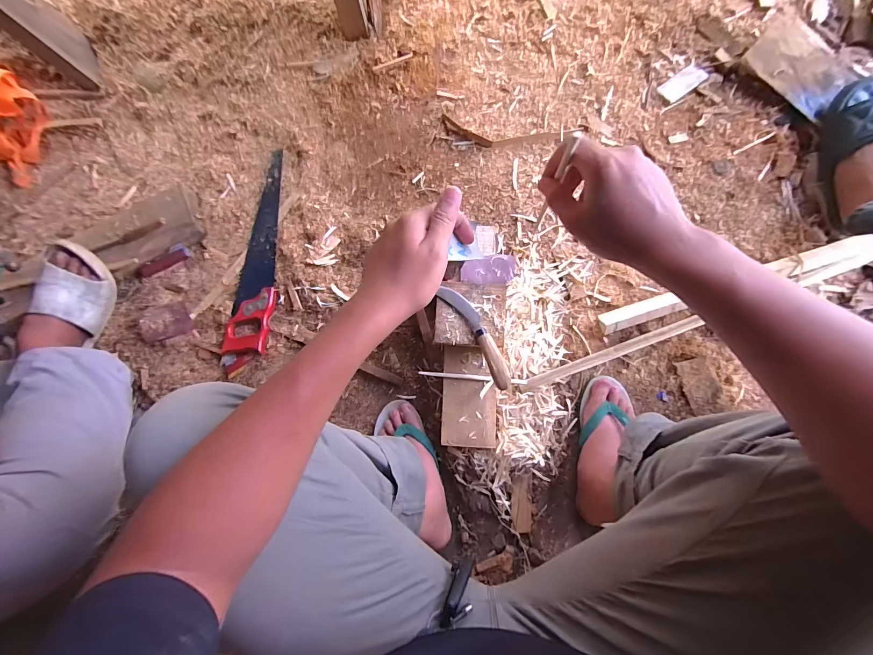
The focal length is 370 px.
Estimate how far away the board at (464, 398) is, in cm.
67.2
